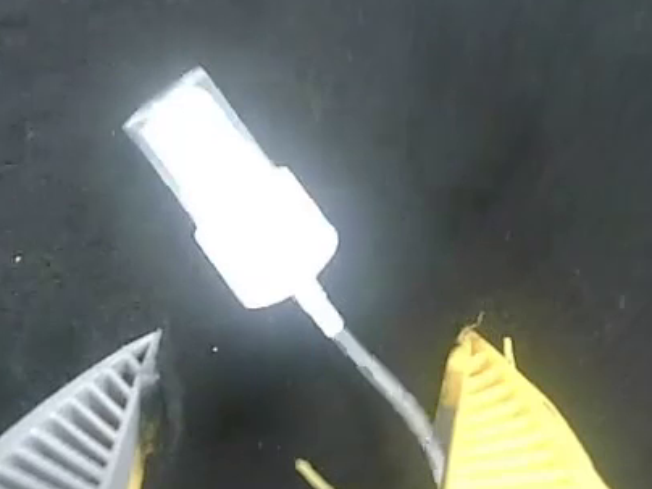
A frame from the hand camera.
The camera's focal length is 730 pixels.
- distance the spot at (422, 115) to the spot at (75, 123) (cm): 6.9
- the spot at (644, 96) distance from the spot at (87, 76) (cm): 11.2
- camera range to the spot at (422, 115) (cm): 15.2
